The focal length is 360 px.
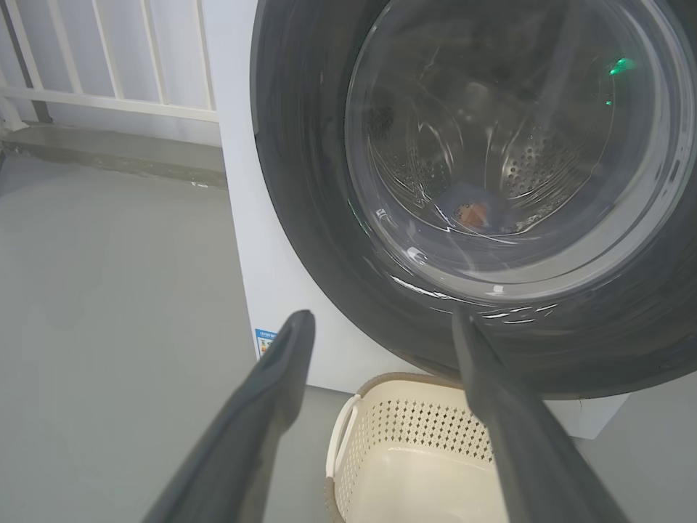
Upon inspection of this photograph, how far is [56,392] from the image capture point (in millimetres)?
595

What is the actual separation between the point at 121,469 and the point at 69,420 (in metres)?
0.13

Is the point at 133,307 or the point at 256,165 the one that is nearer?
the point at 256,165

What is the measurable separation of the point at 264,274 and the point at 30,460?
0.41m

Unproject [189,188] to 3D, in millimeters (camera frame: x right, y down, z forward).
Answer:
(-476, -220, 1129)

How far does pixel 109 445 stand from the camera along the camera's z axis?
52.6 cm

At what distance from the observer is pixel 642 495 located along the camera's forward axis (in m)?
0.45

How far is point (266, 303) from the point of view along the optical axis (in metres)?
0.50

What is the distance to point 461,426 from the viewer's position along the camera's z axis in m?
0.50

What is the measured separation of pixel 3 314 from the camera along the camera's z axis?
73.3 centimetres

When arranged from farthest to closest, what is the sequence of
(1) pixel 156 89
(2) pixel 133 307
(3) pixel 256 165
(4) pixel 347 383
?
(1) pixel 156 89, (2) pixel 133 307, (4) pixel 347 383, (3) pixel 256 165

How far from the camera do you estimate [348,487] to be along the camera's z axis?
0.44m

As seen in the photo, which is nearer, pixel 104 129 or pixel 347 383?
pixel 347 383

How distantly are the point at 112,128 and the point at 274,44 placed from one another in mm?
1143

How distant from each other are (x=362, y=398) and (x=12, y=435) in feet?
1.65

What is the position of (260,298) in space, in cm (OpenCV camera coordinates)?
(-11.6, 5.0, 49.6)

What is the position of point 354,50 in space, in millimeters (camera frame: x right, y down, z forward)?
(5, -189, 313)

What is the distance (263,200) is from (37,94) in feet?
3.86

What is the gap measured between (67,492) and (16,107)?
49.82 inches

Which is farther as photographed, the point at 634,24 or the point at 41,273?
the point at 41,273

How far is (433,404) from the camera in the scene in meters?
0.49

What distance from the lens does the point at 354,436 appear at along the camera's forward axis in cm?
45.5

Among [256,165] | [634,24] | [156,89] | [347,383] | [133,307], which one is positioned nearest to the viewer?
[634,24]
